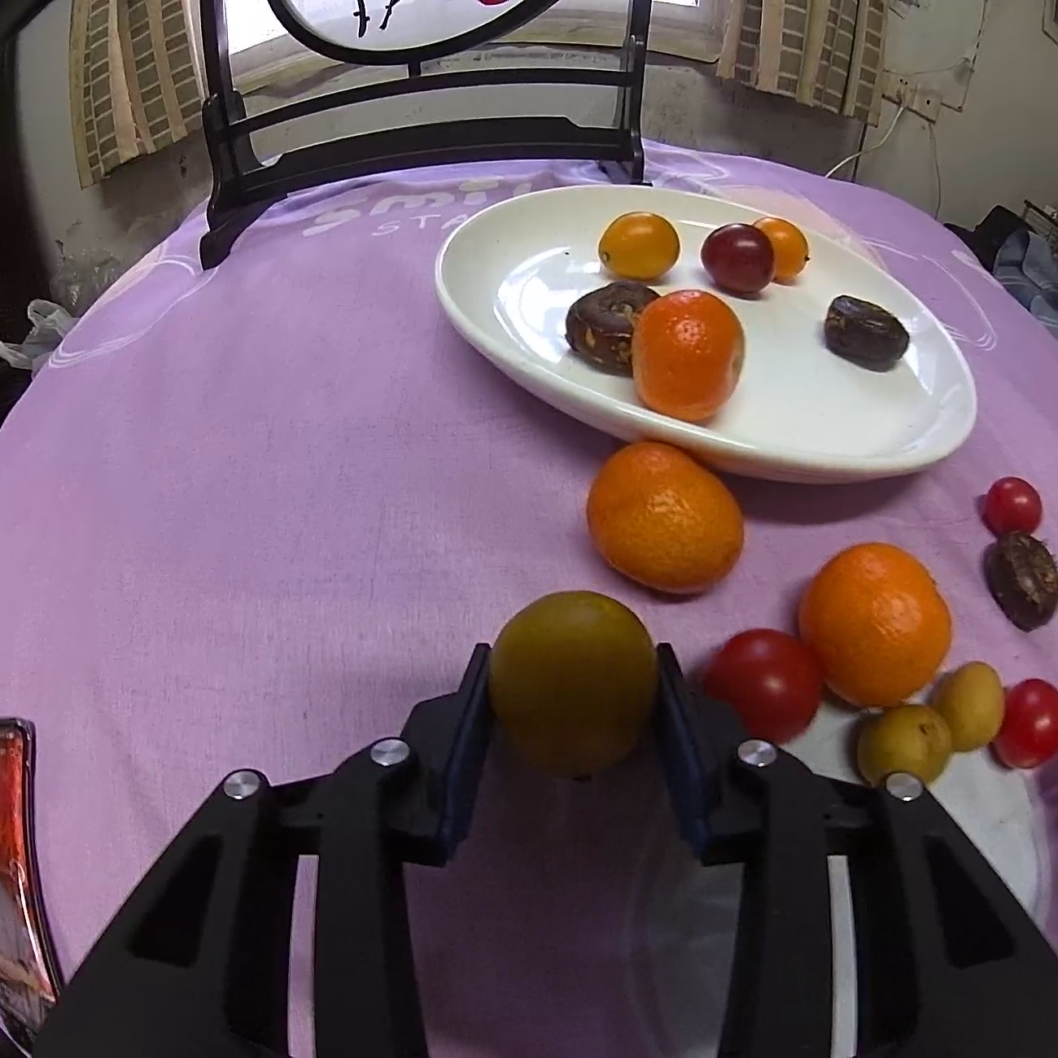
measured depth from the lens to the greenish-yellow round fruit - 9.5 cm
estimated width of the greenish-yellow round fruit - 3.6 cm
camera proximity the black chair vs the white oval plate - The white oval plate
